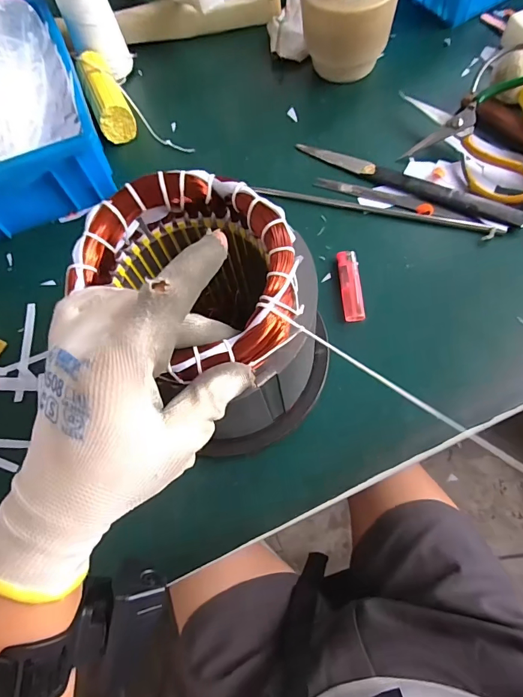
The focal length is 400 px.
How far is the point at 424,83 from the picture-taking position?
21.03 inches

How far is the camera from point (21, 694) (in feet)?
0.597

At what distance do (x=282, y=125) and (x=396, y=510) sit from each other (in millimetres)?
520

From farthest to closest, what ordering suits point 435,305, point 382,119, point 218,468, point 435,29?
point 435,29 → point 382,119 → point 435,305 → point 218,468

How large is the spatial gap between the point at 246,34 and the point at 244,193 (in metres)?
0.481

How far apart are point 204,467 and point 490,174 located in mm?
444

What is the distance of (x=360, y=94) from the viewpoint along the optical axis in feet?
1.773

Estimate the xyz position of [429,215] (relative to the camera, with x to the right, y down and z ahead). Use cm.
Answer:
(18.3, -14.3, 43.7)

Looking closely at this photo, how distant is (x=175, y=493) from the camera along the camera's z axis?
337 mm

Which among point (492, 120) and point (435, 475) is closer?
point (492, 120)

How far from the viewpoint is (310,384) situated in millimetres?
363

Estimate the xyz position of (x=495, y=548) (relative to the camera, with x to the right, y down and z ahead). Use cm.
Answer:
(58.5, 49.9, 92.7)

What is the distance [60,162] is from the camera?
0.440m

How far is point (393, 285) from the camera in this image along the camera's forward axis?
0.413 metres

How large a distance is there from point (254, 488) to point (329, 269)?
0.779ft

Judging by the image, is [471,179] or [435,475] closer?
[471,179]

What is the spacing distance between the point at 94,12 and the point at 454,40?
0.471 meters

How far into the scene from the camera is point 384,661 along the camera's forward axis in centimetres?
36.1

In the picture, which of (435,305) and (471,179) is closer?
(435,305)

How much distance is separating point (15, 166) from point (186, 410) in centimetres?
38.3

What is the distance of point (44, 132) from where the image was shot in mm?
449

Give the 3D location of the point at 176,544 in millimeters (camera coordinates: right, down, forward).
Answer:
(-70, 163, 321)

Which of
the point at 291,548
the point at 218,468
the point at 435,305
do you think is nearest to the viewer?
the point at 218,468
